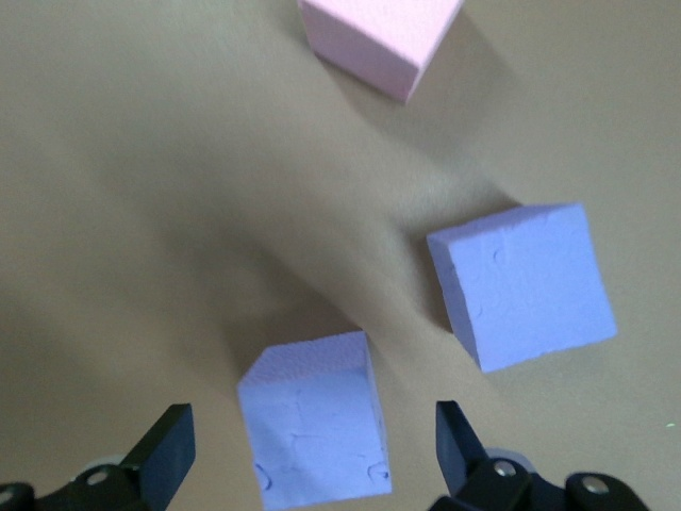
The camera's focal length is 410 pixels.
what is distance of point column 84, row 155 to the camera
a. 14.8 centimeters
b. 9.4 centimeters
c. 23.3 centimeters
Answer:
c
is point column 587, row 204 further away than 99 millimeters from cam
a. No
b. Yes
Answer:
b
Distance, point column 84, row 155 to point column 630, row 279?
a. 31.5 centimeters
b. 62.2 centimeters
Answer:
a
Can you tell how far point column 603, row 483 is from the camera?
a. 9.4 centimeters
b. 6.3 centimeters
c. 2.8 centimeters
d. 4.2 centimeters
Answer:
a
